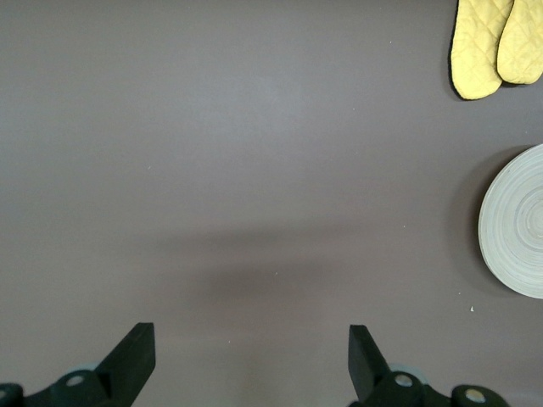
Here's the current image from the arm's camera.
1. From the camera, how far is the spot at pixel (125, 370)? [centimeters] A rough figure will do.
around 12 centimeters
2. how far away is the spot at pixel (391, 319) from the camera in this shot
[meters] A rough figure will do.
around 0.64 meters
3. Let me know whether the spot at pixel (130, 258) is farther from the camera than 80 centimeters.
no
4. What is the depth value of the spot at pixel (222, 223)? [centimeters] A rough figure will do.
around 59 centimeters
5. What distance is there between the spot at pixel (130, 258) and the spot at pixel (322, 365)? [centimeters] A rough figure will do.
around 42 centimeters
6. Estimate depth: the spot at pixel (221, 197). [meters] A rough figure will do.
around 0.58 meters
